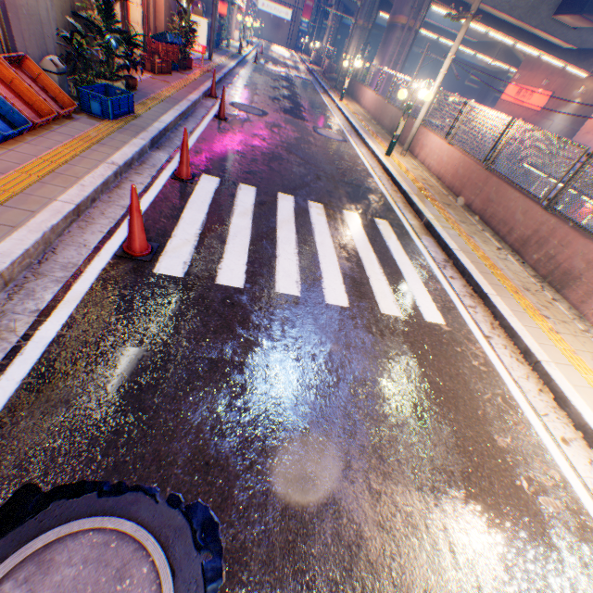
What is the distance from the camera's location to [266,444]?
2.43 m

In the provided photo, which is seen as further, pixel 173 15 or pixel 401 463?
pixel 173 15

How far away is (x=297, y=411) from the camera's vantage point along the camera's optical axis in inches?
107

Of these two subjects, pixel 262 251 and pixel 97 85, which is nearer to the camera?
pixel 262 251

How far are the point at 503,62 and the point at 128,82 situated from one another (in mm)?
43865

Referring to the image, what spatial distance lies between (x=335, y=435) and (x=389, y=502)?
0.63 m

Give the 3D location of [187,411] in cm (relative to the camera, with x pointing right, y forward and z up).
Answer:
(-90, 245, -95)

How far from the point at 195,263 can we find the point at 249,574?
311 centimetres

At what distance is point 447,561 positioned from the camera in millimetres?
2188

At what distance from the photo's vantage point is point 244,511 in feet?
6.76

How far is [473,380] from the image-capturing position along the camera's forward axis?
369 centimetres

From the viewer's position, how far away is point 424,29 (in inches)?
1241

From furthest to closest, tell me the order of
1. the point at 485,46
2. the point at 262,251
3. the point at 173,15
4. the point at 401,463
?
the point at 485,46 > the point at 173,15 > the point at 262,251 > the point at 401,463

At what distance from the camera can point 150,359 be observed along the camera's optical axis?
2.70 m

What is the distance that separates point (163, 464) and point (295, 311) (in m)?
2.09

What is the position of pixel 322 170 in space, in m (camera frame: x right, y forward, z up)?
(0.73, 8.21, 3.50)

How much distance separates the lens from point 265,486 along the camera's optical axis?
2207 mm

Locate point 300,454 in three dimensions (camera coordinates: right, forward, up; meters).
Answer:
(0.03, 2.45, -1.31)

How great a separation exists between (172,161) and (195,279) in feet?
11.7

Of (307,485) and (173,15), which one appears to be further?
(173,15)

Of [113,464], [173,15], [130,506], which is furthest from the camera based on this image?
[173,15]

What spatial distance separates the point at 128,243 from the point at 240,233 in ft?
5.33

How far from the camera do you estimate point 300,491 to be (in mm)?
2250
